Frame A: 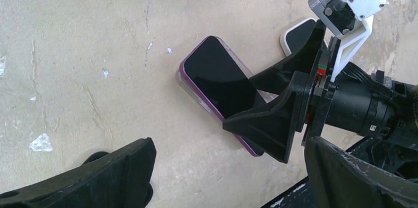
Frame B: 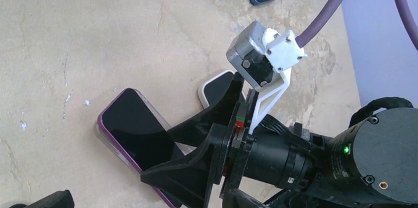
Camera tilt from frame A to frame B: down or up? up
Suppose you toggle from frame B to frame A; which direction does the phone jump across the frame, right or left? right
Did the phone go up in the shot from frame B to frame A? yes
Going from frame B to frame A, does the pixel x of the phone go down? no
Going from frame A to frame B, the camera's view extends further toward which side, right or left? right
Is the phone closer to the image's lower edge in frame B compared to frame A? yes
